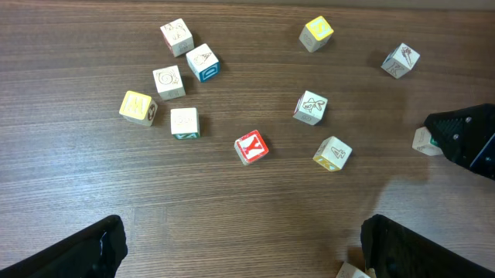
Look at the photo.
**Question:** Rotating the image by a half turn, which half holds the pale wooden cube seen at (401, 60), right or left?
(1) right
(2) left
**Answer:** 2

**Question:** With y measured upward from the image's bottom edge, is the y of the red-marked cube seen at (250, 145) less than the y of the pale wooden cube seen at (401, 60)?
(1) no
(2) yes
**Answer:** 2

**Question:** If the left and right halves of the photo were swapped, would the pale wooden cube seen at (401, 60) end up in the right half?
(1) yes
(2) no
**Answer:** 2

